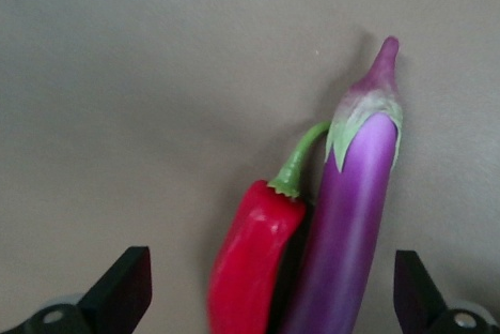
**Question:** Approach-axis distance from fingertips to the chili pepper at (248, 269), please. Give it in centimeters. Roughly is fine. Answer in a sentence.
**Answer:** Only counting the approach direction, the chili pepper at (248, 269) is forward of the fingertip plane by 4 cm.

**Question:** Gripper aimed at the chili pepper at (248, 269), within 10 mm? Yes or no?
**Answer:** no

